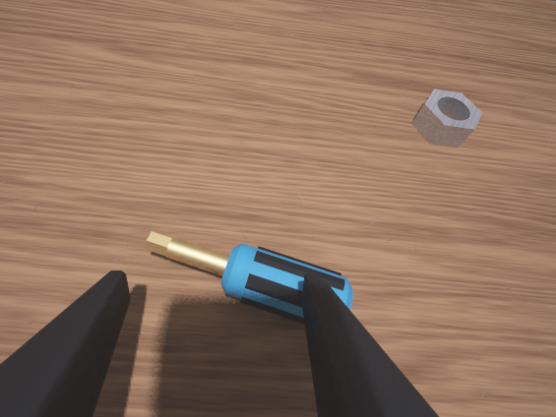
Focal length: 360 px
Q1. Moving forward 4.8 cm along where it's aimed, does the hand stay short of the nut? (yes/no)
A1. yes

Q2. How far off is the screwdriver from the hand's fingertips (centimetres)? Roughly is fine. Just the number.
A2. 2

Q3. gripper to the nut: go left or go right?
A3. right

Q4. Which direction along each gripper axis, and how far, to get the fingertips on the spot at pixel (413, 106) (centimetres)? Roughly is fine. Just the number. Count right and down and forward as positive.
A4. [12, -2, 14]

